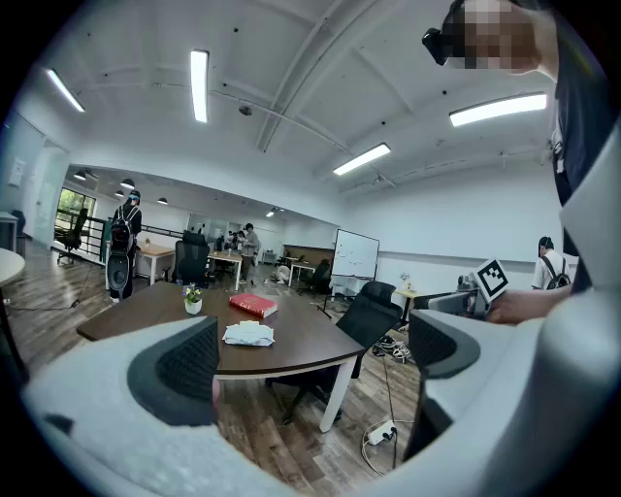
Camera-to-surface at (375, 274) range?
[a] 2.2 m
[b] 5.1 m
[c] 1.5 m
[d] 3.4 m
[d]
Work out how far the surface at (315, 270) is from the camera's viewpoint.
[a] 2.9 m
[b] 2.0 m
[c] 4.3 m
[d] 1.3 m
[c]
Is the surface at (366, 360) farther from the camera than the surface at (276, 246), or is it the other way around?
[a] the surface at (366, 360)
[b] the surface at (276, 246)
[b]
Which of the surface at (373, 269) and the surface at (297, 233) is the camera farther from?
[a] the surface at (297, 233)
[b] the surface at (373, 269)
[a]
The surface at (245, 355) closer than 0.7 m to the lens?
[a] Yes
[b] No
[a]
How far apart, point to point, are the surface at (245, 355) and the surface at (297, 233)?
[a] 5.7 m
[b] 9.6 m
[a]
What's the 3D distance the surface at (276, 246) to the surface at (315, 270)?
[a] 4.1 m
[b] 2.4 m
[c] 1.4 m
[b]
